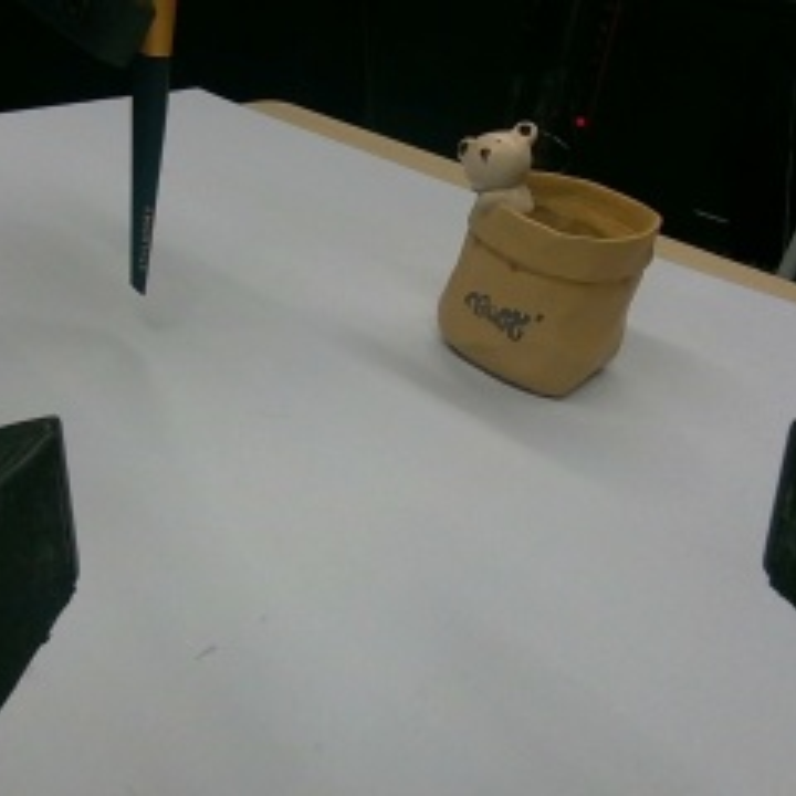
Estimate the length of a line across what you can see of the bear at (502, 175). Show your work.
Real size ≈ 2.9 cm
Opposite edges: (495, 133), (508, 204)
Apparent size = √((508 − 495)² + (204 − 133)²) = 72 px
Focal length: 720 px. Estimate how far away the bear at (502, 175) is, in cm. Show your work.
Depth = focal length × real size / apparent size = 720 × 2.9 / 72 = 29.0 cm
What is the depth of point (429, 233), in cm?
46.2
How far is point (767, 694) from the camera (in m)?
0.206
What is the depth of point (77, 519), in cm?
24.2
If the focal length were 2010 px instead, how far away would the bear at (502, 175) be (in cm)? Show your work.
Depth = focal length × real size / apparent size = 2010 × 2.9 / 72 = 81.0 cm
